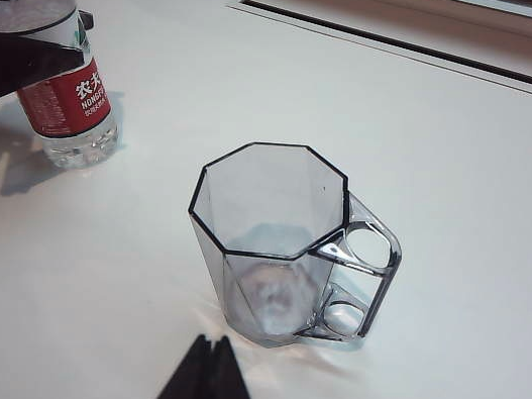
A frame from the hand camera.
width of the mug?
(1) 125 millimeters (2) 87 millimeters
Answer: (2) 87 millimeters
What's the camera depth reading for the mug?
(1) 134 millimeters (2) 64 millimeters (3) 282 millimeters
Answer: (3) 282 millimeters
